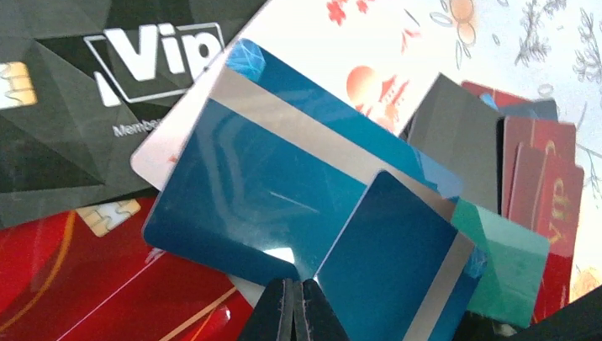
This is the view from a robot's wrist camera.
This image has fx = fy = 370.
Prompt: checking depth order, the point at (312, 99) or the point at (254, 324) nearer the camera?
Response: The point at (254, 324)

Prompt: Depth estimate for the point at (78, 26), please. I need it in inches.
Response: ~2.9 inches

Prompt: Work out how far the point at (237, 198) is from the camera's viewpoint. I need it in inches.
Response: ~3.5 inches

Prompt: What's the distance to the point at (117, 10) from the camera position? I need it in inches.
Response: ~3.1 inches

